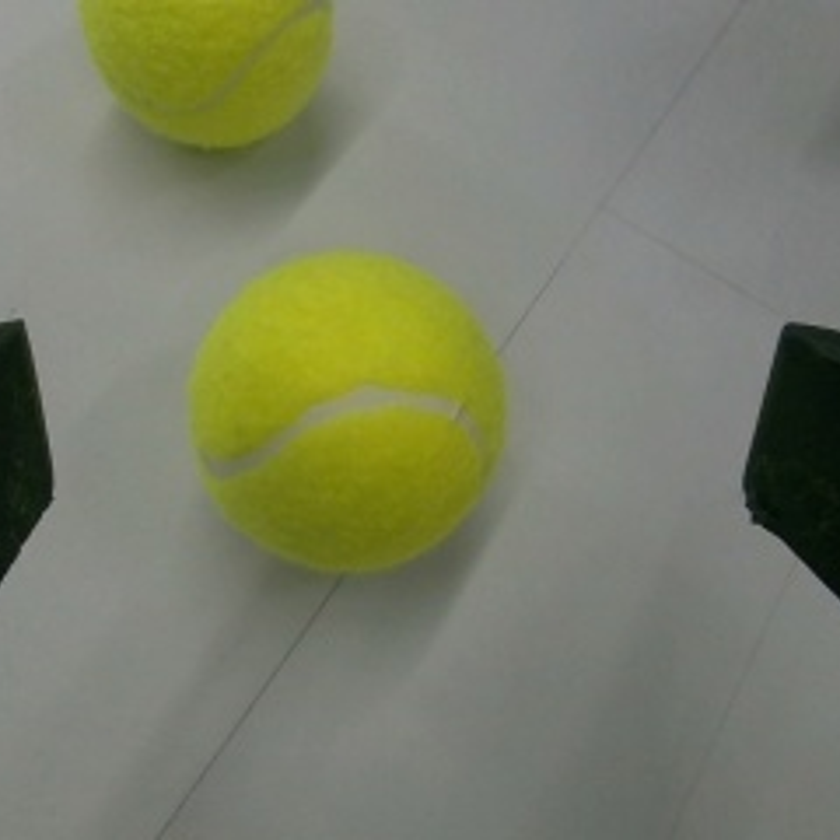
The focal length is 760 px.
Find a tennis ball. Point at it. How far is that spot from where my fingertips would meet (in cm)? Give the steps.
Where the fingertips would meet: pixel (383, 387), depth: about 10.8 cm
Tennis ball: pixel (348, 379), depth: about 13.2 cm
Forward = object depth - fingertip depth = 13.2 - 10.8 = 2.4 cm
Right of the fingertips: about -0.5 cm
Down from the fingertips: about -0.2 cm
Straight-line distance = sqrt(forward^2 + right^2 + down^2) = sqrt(2.4^2 + (-0.5)^2 + (-0.2)^2) = 2.5 cm
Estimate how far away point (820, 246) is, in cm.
23.1
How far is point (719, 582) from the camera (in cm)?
19.0
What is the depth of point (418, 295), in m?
0.143
